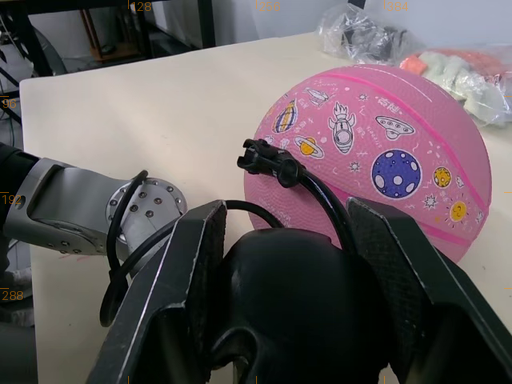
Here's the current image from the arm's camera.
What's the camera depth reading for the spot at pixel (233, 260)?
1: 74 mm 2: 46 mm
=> 1: 74 mm
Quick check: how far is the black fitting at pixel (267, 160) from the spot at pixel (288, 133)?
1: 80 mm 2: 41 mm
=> 2: 41 mm
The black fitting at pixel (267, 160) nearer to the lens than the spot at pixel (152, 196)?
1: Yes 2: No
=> 1: Yes
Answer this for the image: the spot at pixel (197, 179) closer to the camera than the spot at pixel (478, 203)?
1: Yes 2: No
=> 2: No
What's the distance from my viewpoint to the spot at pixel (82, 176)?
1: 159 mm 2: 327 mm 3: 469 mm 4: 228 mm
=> 4: 228 mm
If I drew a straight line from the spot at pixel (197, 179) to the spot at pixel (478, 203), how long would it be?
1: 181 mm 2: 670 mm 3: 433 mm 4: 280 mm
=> 4: 280 mm
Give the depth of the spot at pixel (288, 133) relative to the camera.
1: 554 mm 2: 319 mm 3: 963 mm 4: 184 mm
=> 4: 184 mm
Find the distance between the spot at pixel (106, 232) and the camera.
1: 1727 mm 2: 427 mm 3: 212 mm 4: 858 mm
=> 3: 212 mm
